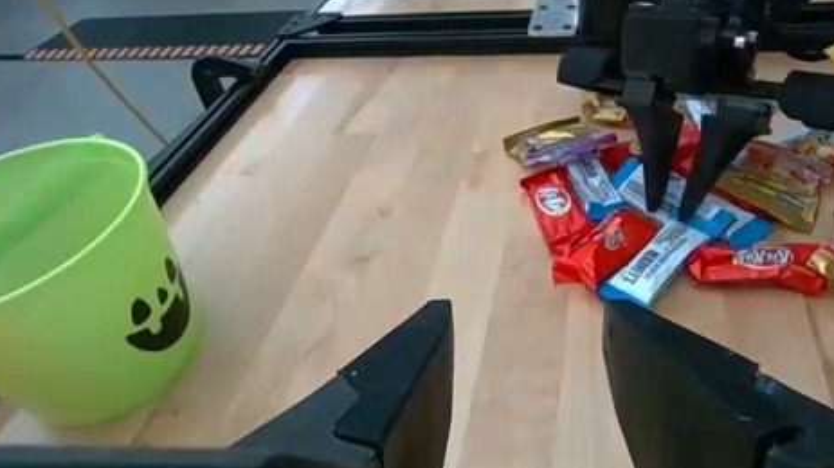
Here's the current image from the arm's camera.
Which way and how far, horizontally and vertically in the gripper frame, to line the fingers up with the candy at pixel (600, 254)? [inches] Right: 2.7 in, down: 3.3 in
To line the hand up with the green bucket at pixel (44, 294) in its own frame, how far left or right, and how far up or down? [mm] Left: 209 mm, down: 62 mm
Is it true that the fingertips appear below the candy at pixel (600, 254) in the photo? Yes
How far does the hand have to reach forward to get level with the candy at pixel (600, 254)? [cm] 24.9 cm
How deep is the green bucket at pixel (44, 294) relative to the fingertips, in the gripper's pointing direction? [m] 0.144 m
